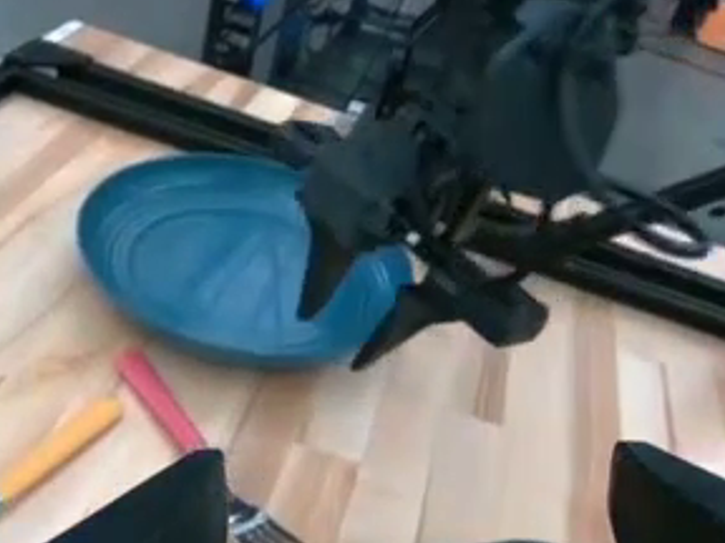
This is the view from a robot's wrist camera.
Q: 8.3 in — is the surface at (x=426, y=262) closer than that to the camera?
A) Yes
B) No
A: B)
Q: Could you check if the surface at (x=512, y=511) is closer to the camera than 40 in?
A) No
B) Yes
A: B)
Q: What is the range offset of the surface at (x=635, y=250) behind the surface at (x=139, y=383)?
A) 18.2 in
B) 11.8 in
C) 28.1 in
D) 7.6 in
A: B)
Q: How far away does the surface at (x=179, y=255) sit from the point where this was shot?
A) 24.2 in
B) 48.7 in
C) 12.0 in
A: A)
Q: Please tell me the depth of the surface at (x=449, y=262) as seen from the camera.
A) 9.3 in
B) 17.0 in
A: B)
